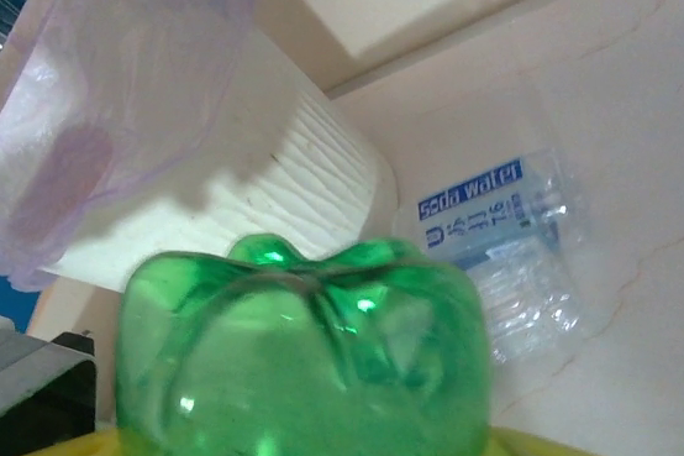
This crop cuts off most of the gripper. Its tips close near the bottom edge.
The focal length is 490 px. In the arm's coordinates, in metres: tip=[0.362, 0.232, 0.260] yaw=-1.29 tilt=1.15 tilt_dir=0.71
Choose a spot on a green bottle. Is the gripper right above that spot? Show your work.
Green bottle: at (304, 399)
Going straight down, the gripper lands at: (318, 452)
Gap right in the picture ≈ 0.016 m, ignoring height (the point only appears left of the landing spot because of the viewpoint)
Gap up in the picture ≈ 0.003 m
Picture right, in the arm's axes = (cos(yaw), sin(yaw)) = (cos(-1.29), sin(-1.29)) = (0.277, -0.961)
Picture up, in the arm's axes = (-sin(yaw), cos(yaw)) = (0.961, 0.277)
Move = gap right · picture right + gap up · picture up = 0.016 · (0.277, -0.961) + 0.003 · (0.961, 0.277) = (0.007, -0.015) m
New position = tip + move = (0.362, 0.232) + (0.007, -0.015) = (0.369, 0.217) m
Length of the move = √(0.007² + (-0.015)²) = 0.017 m
Lined up (within 0.02 m)? 0.017 < 0.02, so yes
